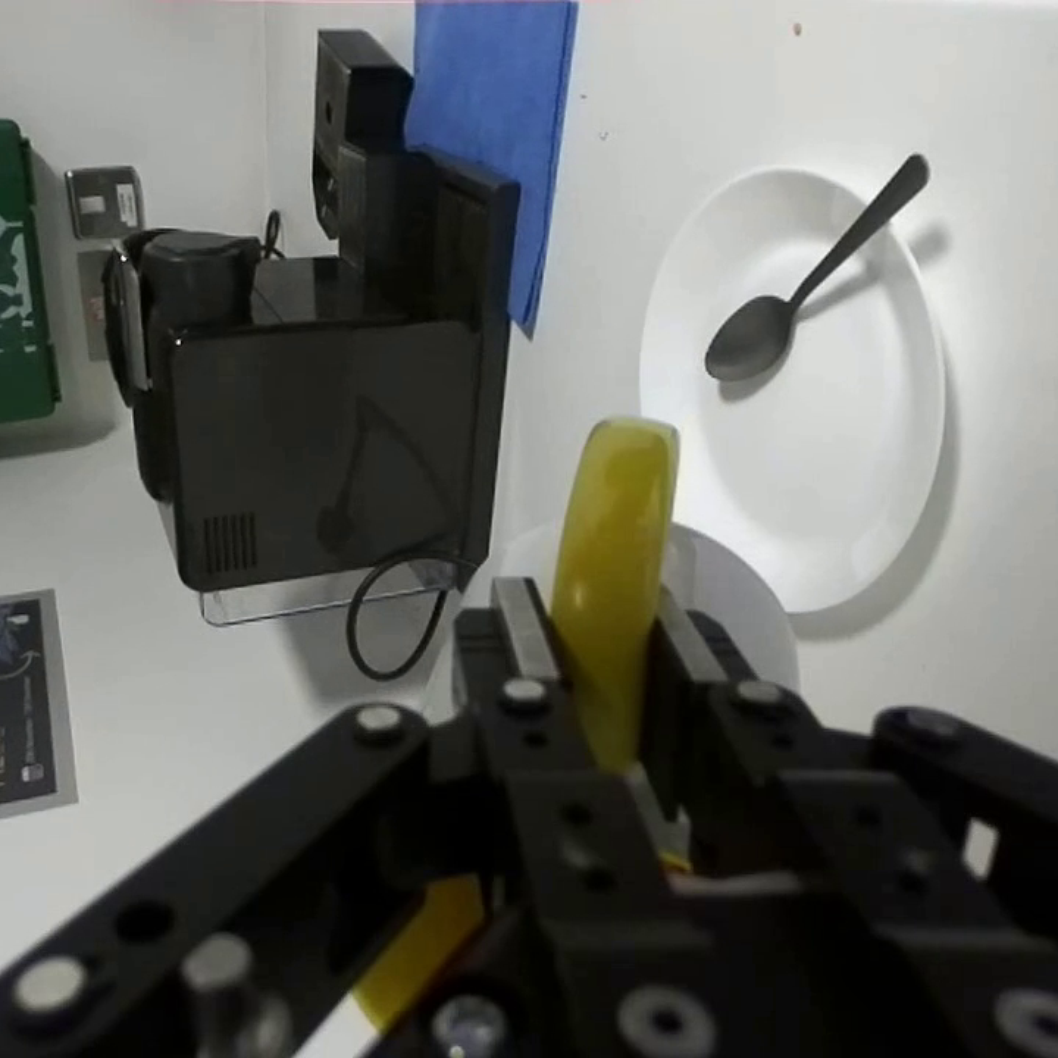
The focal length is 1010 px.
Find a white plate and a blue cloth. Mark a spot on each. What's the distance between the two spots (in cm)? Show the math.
White plate: at (807, 438), depth ≈ 43.2 cm
Blue cloth: at (494, 46), depth ≈ 65.5 cm
Difference in the image plane ≈ 29.6 cm
Depth difference = 65.5 - 43.2 = 22.3 cm
Straight-line distance = sqrt(difference in the image plane^2 + depth difference^2) = sqrt(29.6^2 + 22.3^2) = 37.1 cm
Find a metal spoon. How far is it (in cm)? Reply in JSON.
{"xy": [748, 343], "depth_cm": 44.0}
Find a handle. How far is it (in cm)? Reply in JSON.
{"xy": [905, 185], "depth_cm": 34.3}
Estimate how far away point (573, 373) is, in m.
0.622
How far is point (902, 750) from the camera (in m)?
0.118
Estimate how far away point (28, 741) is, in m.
0.840
